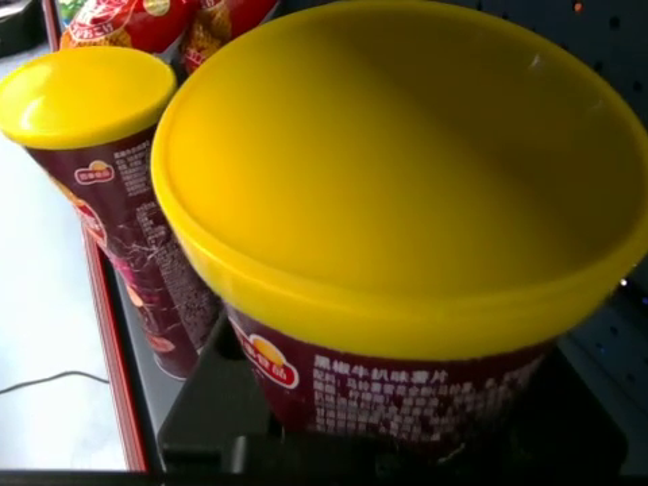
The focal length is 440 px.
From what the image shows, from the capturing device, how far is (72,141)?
187mm

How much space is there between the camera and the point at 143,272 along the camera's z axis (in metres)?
0.24

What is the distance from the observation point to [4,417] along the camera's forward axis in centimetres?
126.9

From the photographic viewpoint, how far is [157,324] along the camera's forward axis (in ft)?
0.89

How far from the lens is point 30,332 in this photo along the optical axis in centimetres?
141.8

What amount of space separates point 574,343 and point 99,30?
0.58m

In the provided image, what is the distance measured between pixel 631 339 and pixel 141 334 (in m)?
0.35

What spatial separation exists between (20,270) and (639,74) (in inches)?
72.34

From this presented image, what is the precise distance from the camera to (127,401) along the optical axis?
31.0cm

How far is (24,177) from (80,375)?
39.83 inches

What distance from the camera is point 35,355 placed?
1368mm

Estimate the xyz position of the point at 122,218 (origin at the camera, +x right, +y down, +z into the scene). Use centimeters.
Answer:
(-10.0, -1.2, 21.9)

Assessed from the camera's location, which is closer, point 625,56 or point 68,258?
point 625,56

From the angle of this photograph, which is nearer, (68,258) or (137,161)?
(137,161)

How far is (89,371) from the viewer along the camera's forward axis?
4.269 ft

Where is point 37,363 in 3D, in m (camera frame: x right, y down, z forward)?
(-0.882, 0.371, 1.352)

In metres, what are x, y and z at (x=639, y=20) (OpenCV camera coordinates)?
(0.160, -0.113, 0.222)

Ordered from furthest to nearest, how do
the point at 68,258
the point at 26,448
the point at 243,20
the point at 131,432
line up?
the point at 68,258 > the point at 26,448 > the point at 243,20 > the point at 131,432

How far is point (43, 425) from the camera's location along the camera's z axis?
1.24 m

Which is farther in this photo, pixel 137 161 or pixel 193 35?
pixel 193 35

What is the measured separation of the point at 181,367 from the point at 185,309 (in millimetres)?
55

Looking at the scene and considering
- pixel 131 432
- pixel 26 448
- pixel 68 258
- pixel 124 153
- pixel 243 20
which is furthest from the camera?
pixel 68 258

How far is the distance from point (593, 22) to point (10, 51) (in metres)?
3.07
